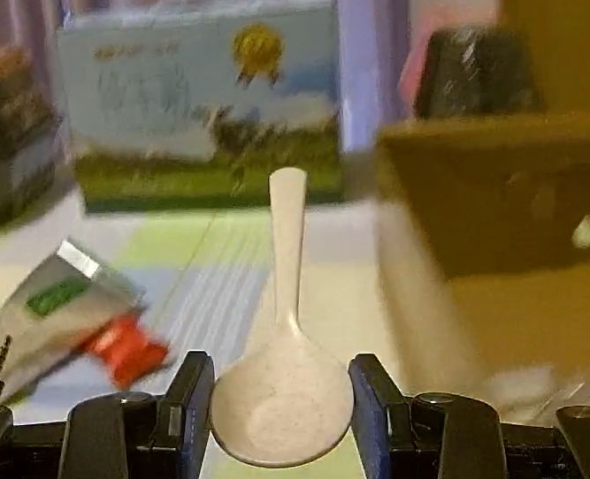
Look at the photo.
1. camera to the spot at (24, 410) distance pls
No need to be exact.
0.41 m
2. Is it the case that the spot at (76, 150) is closer to the camera than the spot at (111, 447)?
no
3. Which is the far one, the spot at (361, 391) or the spot at (164, 19)?
the spot at (164, 19)
4. Is the spot at (384, 61) less than 0.8 m from the camera?
no
5. Say how far the spot at (76, 150) is from the spot at (111, 447). No need to be exact.
0.61 m
6. How far are the spot at (532, 299) and the spot at (164, 19) from each other? No need to be exact.
0.41 m
